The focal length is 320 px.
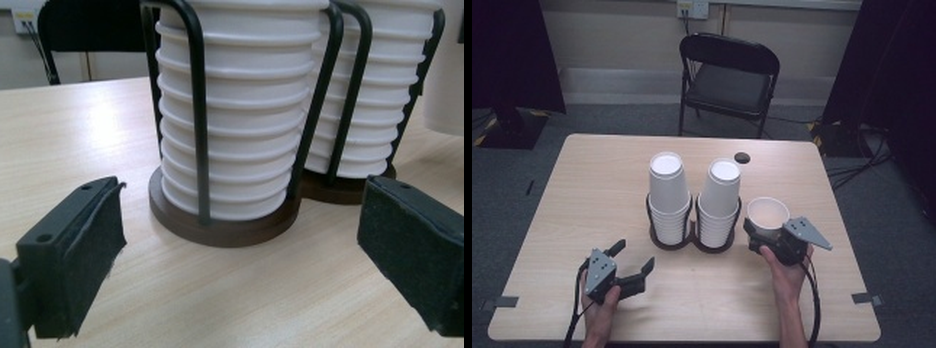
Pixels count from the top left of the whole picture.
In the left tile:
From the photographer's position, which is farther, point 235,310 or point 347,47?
point 347,47

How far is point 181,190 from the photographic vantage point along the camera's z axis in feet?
0.616

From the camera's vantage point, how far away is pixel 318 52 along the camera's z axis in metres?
0.184

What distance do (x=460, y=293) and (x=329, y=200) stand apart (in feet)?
0.557

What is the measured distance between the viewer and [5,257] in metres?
0.164

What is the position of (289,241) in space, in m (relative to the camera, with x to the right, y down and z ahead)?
(0.035, 0.042, 0.199)

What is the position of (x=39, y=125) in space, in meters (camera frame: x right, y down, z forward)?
(-0.201, -0.051, 0.314)

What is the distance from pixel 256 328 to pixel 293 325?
1.8 cm

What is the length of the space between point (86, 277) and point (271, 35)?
12.0 centimetres

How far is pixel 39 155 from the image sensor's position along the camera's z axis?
0.260m

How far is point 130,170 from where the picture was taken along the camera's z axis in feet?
0.835

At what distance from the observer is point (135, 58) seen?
4.927ft

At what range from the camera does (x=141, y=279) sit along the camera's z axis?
16.2cm

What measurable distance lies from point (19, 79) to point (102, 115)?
126.8 centimetres

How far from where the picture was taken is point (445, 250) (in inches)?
2.75

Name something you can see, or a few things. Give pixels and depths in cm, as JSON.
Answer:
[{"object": "cup stacks", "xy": [244, 109], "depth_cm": 15.3}]

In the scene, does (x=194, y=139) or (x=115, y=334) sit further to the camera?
(x=194, y=139)

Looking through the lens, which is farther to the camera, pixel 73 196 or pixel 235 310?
pixel 235 310
